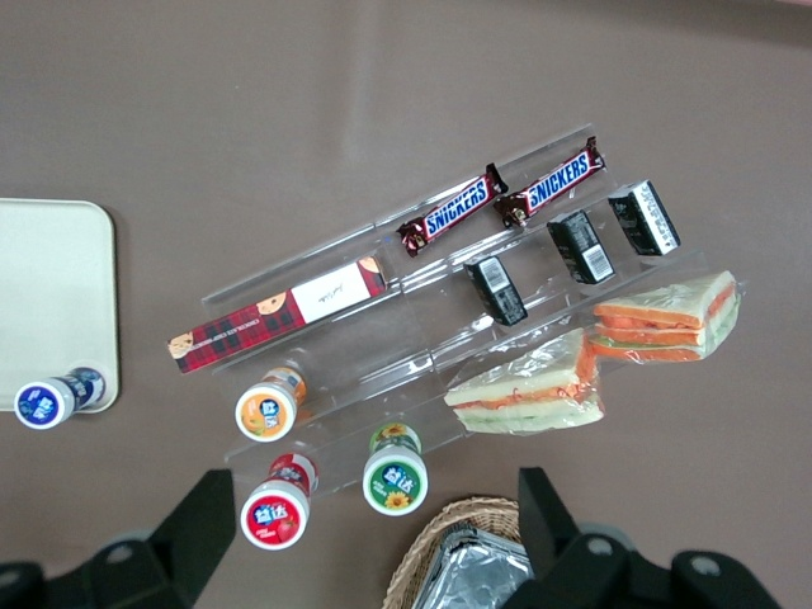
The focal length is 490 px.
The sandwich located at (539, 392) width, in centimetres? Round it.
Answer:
Something like 7 centimetres.
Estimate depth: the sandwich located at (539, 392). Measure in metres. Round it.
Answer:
The depth is 0.41 metres.
